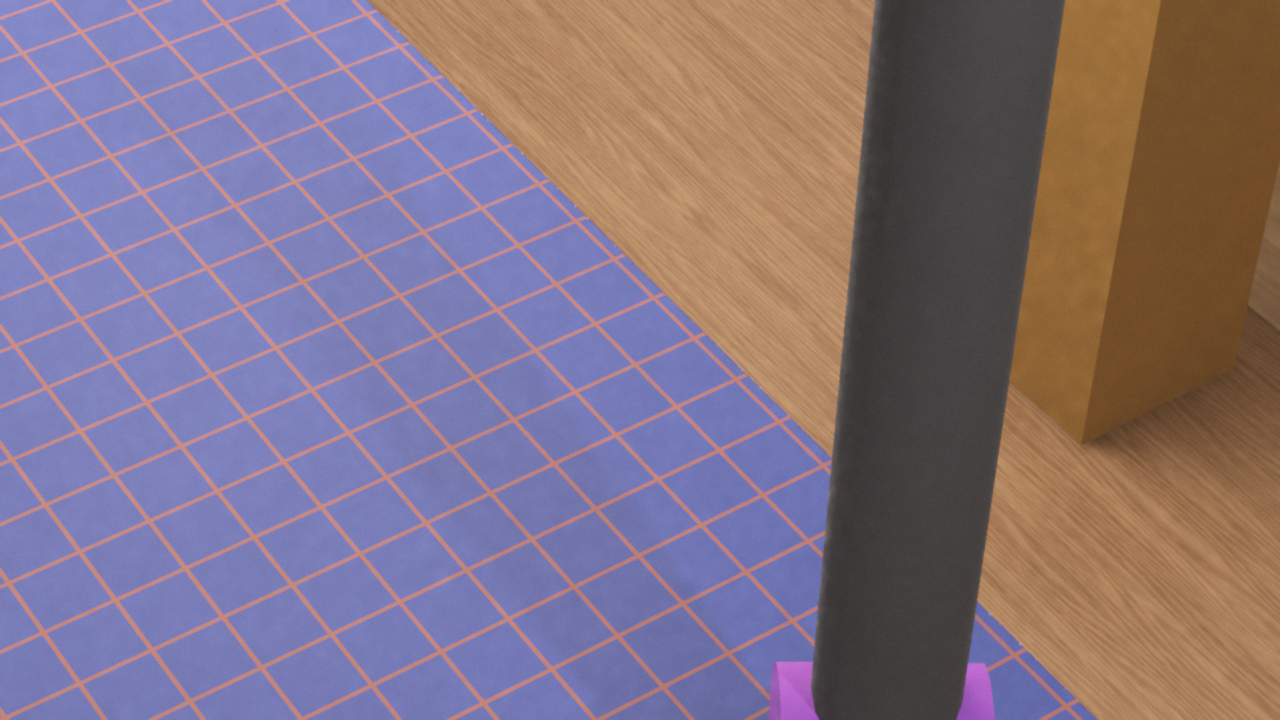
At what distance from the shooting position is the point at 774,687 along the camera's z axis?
1.307m

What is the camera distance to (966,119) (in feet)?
3.354

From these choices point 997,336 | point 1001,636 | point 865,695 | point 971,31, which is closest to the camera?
point 971,31

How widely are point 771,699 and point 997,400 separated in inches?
9.93

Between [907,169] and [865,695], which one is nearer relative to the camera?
[907,169]

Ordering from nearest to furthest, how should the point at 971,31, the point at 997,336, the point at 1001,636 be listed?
the point at 971,31
the point at 997,336
the point at 1001,636

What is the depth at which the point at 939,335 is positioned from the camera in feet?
3.576

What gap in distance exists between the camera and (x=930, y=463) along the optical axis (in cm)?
113.4

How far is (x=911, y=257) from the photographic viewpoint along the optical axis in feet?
3.506

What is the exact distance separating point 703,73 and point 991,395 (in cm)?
226.4

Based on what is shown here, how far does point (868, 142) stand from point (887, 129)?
1.9cm

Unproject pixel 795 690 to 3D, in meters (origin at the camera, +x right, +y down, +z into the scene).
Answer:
(0.068, 0.144, 1.274)

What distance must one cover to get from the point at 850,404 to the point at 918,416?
0.032 m

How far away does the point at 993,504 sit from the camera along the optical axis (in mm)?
2868

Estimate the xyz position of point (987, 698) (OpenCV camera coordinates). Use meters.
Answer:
(0.152, 0.148, 1.274)

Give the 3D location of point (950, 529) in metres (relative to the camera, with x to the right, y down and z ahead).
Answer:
(0.124, 0.068, 1.163)

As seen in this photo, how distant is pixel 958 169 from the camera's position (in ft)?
3.403

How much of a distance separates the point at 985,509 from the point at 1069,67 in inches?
62.30

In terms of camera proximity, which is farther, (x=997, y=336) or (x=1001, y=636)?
(x=1001, y=636)

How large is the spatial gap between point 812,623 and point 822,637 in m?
0.298

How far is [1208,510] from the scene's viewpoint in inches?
112.95

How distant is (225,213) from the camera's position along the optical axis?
1.760 metres

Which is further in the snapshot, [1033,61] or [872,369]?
[872,369]
